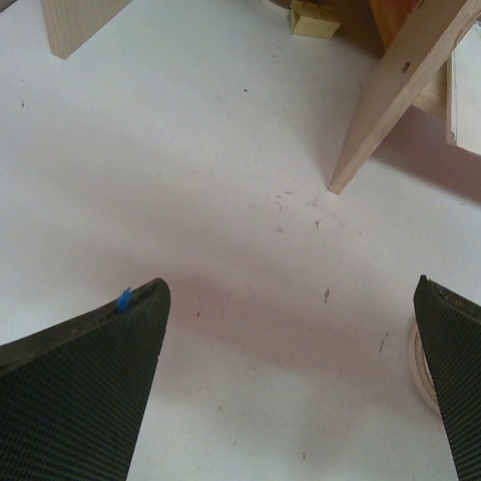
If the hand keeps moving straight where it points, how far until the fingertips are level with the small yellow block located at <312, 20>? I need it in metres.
0.376 metres

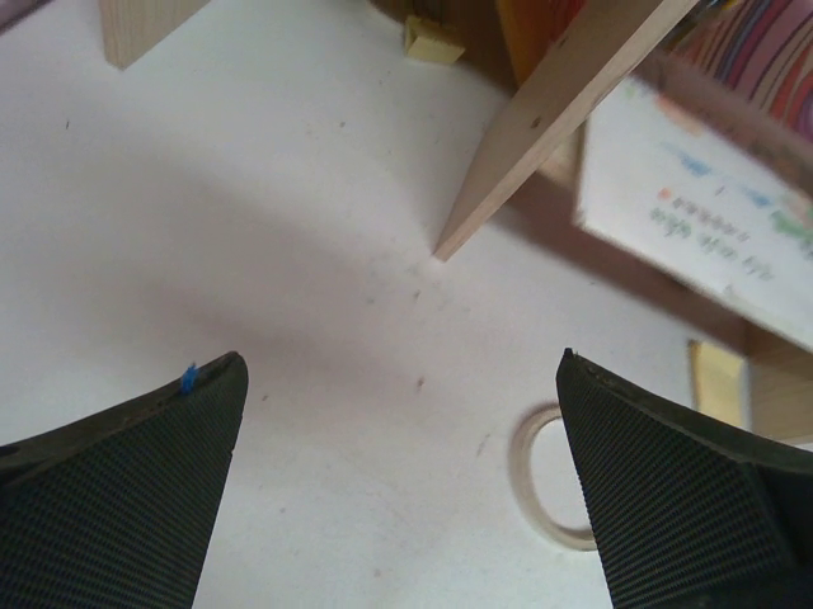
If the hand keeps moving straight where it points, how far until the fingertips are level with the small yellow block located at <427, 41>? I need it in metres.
0.378 metres

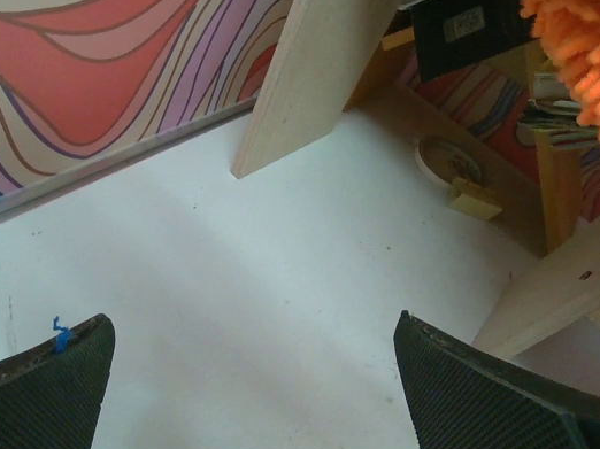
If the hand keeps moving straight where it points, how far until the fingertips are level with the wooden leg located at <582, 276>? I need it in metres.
0.095 metres

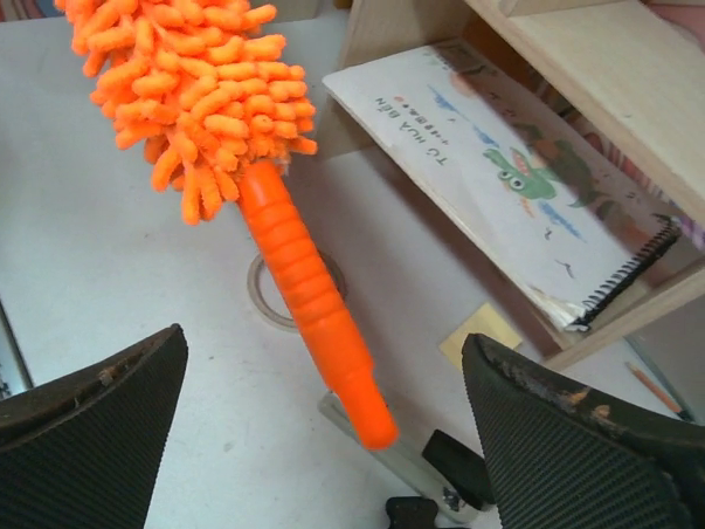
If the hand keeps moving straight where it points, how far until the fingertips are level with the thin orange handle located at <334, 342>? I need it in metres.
0.027 metres

